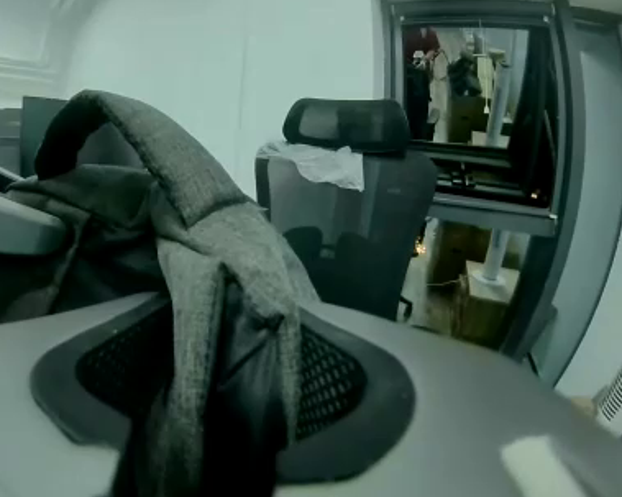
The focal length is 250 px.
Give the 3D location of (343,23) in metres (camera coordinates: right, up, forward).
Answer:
(0.192, 0.817, 0.728)

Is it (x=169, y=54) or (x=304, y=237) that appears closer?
(x=304, y=237)

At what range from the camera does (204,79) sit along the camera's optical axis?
1049mm

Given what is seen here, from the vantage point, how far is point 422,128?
155.6 centimetres

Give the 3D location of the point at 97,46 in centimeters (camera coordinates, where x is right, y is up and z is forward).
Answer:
(-216.6, 208.0, 137.8)

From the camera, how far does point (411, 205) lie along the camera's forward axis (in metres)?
0.724

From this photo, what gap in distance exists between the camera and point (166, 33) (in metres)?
1.045

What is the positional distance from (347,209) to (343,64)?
552 millimetres

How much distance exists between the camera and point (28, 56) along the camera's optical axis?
1105 millimetres

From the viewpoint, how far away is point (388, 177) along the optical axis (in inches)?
28.43

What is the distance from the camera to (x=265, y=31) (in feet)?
2.769

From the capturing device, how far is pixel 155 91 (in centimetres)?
122.3

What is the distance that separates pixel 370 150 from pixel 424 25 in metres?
0.813

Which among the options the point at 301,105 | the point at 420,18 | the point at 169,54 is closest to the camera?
the point at 301,105

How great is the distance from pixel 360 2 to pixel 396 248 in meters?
0.884

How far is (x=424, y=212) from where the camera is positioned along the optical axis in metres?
0.732

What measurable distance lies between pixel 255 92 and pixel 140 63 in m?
1.235

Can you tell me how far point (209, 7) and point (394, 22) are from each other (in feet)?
3.352

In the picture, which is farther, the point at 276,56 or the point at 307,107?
the point at 276,56

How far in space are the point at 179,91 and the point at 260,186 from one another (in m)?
1.012

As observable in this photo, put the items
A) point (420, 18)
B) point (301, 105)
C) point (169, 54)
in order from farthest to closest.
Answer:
point (169, 54), point (420, 18), point (301, 105)

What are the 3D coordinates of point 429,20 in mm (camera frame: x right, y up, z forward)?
(638, 956, 857)

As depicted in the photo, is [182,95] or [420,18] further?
[182,95]
